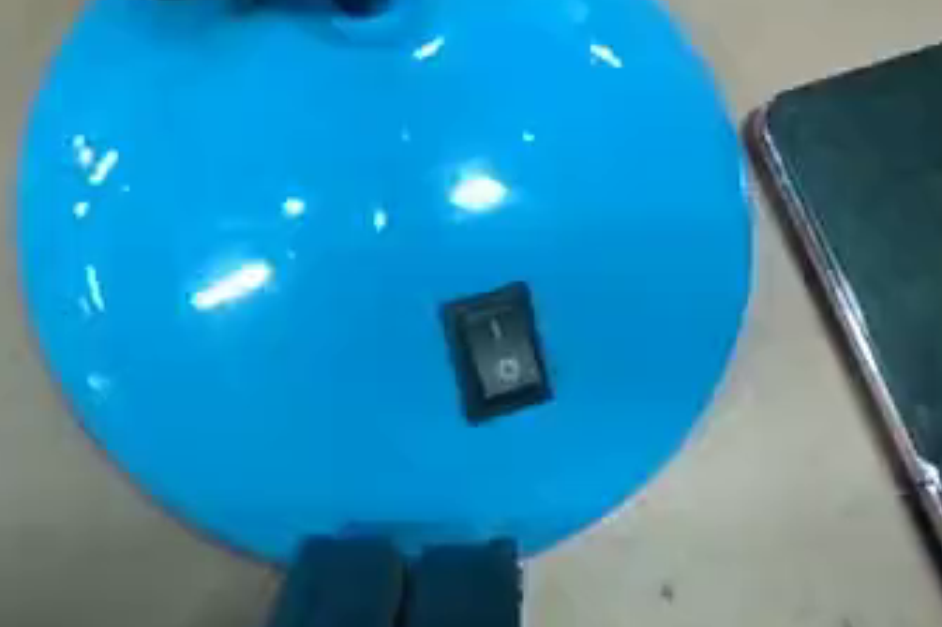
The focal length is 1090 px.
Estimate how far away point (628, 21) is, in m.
0.222
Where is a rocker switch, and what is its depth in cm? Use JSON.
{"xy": [496, 352], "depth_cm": 18.0}
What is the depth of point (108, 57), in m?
0.200
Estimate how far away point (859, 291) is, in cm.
22.2
